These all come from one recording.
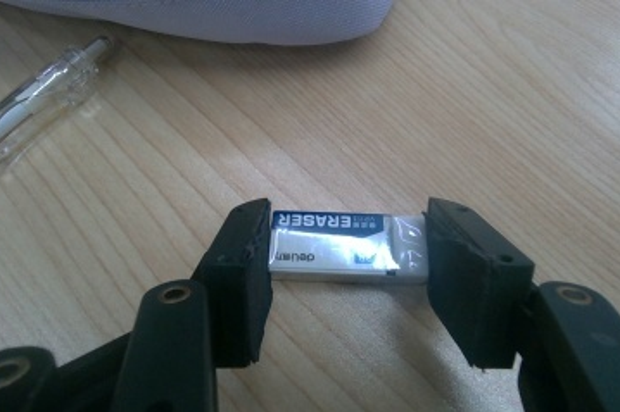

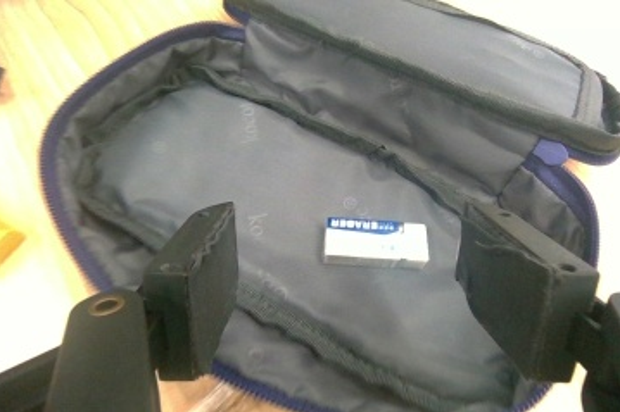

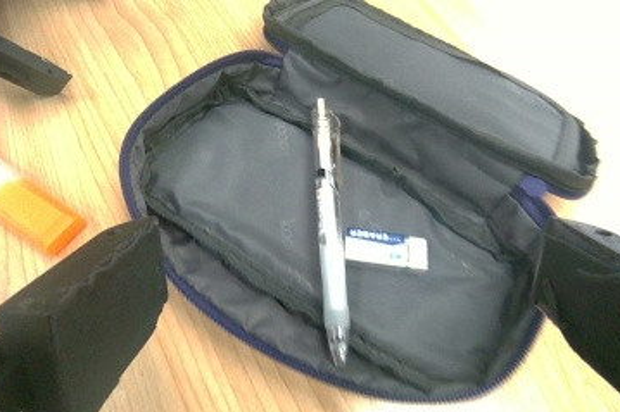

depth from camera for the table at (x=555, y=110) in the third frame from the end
133 millimetres.
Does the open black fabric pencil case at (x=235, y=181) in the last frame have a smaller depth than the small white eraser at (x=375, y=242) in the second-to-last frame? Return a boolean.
False
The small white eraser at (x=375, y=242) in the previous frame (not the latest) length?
44 millimetres.
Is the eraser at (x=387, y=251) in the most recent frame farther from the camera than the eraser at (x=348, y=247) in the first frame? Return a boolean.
True
